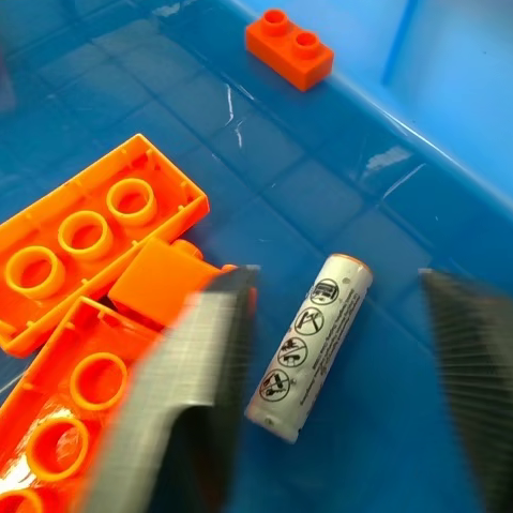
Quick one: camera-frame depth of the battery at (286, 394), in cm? 10.7 cm from the camera.
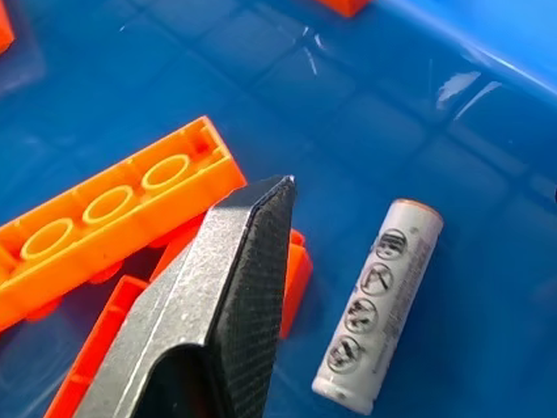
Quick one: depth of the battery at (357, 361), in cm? 11.5 cm from the camera.
